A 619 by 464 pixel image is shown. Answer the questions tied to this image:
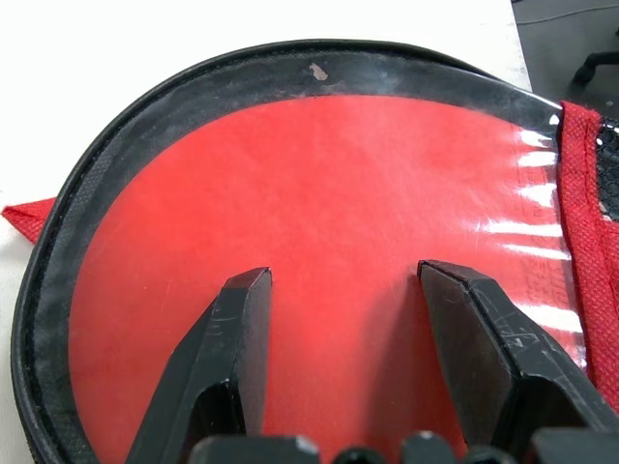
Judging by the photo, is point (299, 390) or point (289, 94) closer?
point (299, 390)

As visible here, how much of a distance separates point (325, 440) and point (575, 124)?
13.2 centimetres

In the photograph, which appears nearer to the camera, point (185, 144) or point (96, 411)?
point (96, 411)

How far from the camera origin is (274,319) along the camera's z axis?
10.7 cm

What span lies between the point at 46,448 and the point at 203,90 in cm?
12.0

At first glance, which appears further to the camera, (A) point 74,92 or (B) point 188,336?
(A) point 74,92

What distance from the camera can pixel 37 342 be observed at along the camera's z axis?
3.88 inches

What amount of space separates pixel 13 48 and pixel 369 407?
8.39 inches

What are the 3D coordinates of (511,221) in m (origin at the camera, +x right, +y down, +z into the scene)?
(0.065, -0.004, 0.122)

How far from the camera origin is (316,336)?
10.4 cm

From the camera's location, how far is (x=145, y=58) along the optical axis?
16.7 cm

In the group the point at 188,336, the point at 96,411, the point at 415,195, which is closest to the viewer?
the point at 188,336

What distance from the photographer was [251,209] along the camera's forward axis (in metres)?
0.124

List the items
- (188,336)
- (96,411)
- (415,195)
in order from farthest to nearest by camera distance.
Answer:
(415,195), (96,411), (188,336)

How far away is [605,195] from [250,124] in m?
0.119

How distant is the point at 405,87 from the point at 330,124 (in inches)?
1.31

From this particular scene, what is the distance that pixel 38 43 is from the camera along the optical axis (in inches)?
6.87

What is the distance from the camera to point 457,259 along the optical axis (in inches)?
4.56

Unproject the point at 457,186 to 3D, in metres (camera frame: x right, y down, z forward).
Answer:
(0.050, -0.016, 0.128)

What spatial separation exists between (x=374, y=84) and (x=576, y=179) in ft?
0.254

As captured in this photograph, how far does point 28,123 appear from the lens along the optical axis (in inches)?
5.88

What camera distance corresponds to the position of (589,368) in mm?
97

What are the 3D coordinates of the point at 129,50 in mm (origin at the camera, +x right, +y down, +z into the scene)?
(-82, -83, 170)
